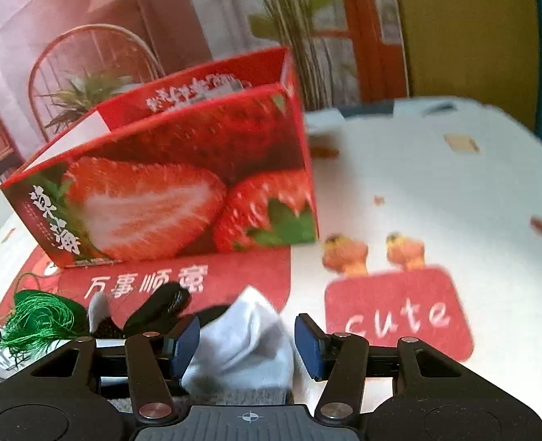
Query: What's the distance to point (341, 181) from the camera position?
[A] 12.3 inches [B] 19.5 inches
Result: [A]
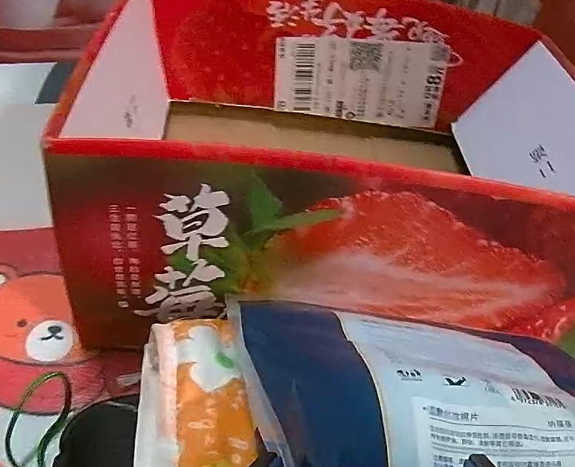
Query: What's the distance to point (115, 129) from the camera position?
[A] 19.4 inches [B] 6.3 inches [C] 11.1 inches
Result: [C]
